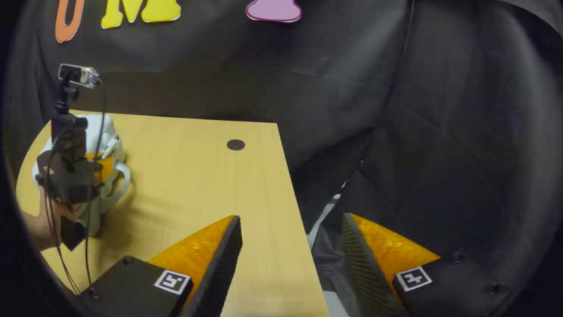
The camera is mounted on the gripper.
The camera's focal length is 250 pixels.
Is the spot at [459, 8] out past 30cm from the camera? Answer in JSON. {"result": true}
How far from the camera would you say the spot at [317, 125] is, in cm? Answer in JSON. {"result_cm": 92.7}
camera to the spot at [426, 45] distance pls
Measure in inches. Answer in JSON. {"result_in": 26.1}
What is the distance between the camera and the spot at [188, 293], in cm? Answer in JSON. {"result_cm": 7.5}
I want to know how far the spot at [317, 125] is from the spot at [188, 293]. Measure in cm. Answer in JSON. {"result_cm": 89.2}
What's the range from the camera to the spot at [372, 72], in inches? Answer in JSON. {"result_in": 32.1}
